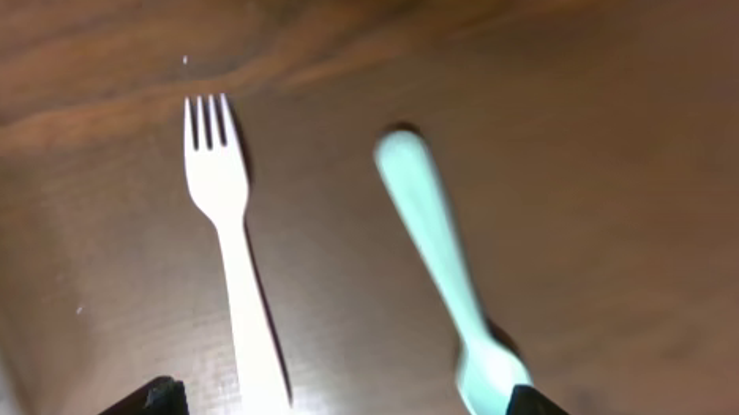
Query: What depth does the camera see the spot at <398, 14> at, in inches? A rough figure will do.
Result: 9 in
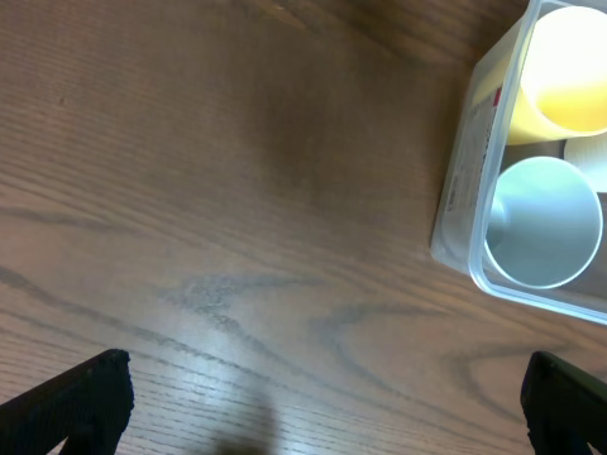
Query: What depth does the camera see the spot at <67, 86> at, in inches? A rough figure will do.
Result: 12 in
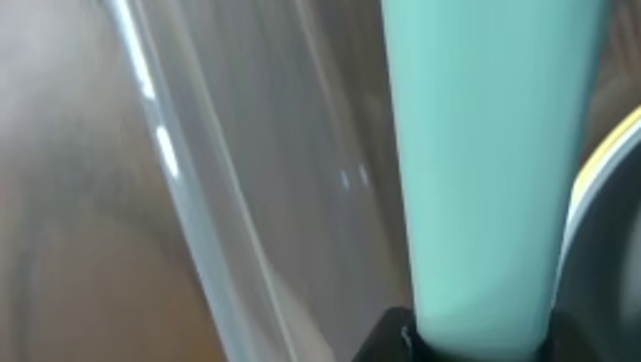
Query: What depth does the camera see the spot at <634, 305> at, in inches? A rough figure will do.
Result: 8 in
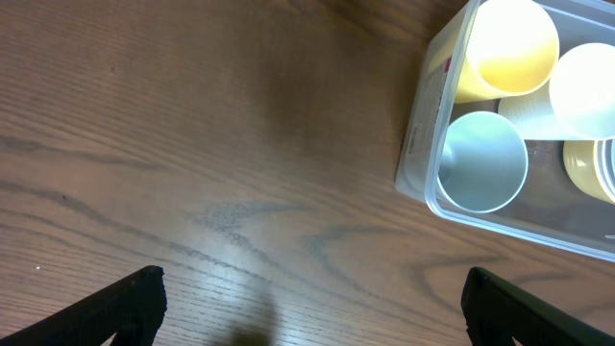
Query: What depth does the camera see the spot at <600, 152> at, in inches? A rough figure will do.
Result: 11 in
